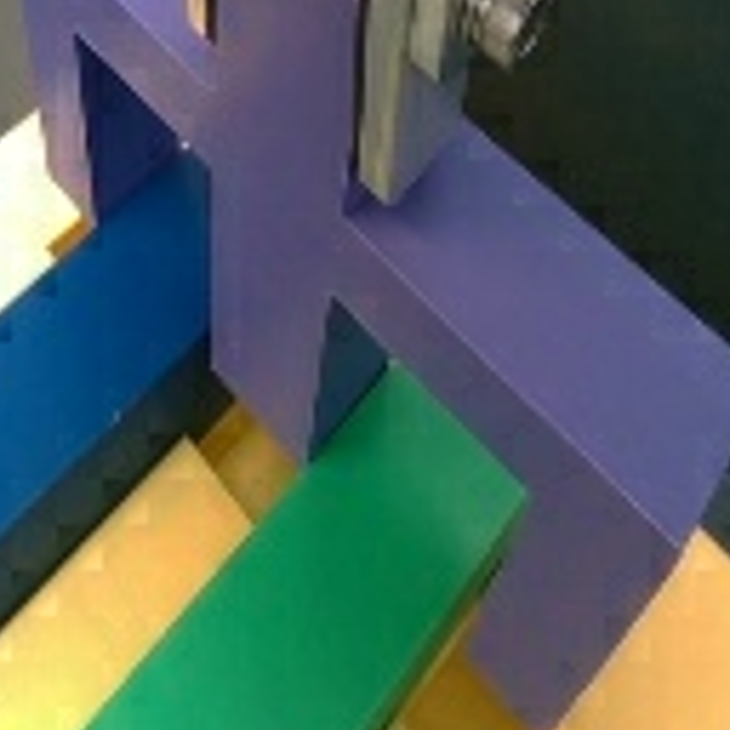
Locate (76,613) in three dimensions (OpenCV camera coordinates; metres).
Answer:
(-0.067, 0.043, 0.206)

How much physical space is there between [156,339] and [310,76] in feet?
0.291

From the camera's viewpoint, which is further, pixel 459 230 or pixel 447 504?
pixel 447 504

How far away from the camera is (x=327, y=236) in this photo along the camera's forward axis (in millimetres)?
153

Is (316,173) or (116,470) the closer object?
(316,173)

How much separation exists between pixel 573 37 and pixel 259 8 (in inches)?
6.96

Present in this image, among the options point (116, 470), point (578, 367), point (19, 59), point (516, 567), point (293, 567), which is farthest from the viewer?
point (19, 59)

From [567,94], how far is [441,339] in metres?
0.173

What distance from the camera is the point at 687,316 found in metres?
0.148

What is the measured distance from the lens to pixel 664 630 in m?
0.222

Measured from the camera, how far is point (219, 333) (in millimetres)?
199

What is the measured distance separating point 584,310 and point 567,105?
0.166m

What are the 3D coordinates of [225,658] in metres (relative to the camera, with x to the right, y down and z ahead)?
(-0.028, 0.044, 0.180)

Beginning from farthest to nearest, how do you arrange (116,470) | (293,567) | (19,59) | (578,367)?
(19,59) → (116,470) → (293,567) → (578,367)

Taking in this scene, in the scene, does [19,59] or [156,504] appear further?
[19,59]

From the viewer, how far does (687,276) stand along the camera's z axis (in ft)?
0.956

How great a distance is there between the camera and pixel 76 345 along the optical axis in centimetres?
20.5

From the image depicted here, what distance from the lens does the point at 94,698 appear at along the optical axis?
0.652 feet

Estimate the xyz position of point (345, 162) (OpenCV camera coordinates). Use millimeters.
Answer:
(-3, -24, 140)

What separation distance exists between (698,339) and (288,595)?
8.8 centimetres

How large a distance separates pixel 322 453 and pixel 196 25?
0.080 metres

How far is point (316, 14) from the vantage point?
0.128 meters

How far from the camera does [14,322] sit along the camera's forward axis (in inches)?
8.05
